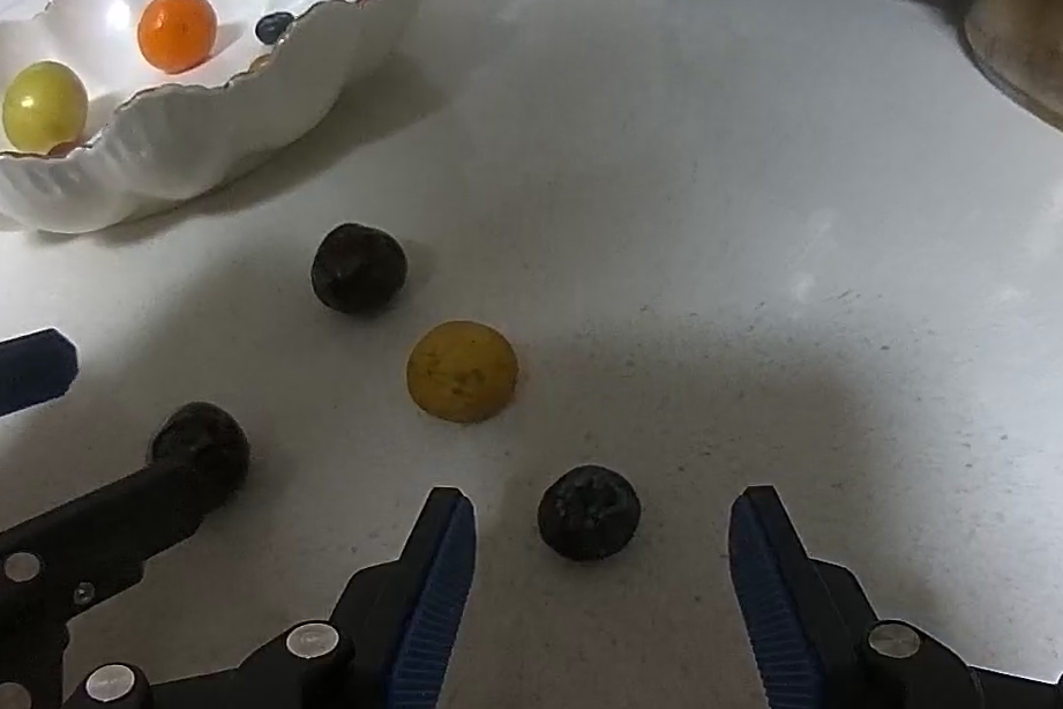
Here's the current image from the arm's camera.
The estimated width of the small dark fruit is 21 mm.
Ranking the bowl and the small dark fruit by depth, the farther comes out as the bowl.
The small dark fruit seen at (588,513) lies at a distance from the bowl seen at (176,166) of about 179 mm.
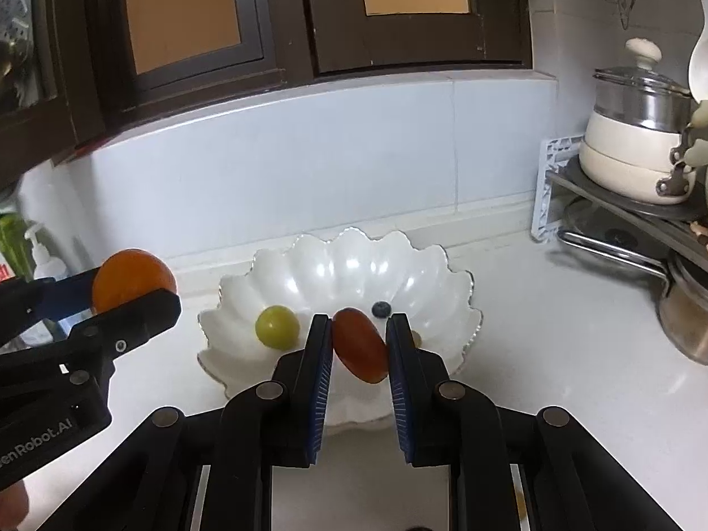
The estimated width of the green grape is 49 mm.
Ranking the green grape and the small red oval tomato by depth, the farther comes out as the green grape.
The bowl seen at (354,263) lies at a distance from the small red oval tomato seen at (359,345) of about 333 mm.
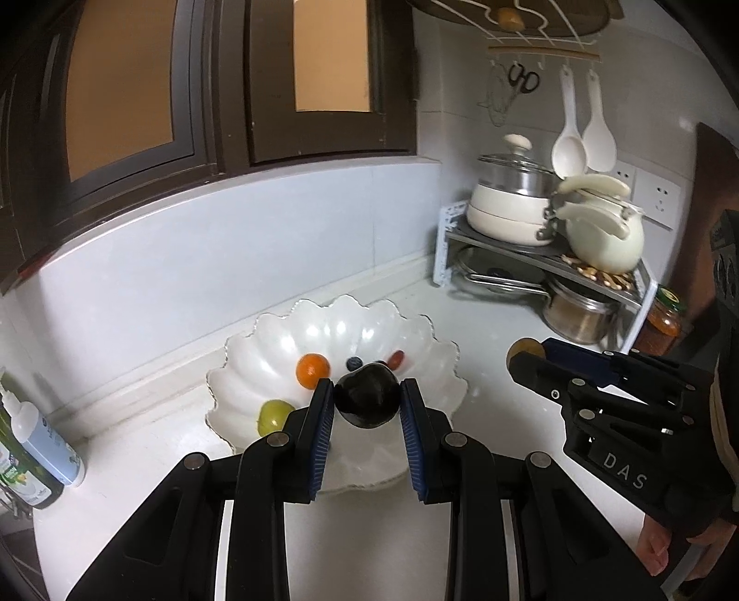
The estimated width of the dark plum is 28 mm.
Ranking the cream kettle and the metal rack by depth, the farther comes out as the metal rack.
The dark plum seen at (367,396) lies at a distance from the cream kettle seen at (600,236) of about 441 mm.
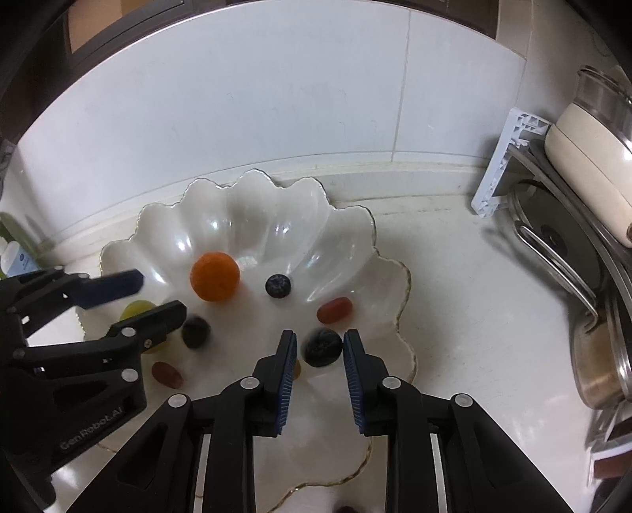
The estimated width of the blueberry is 23 mm.
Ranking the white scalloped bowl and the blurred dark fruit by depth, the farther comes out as the white scalloped bowl.
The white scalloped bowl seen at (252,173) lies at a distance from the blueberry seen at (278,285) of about 116 mm.
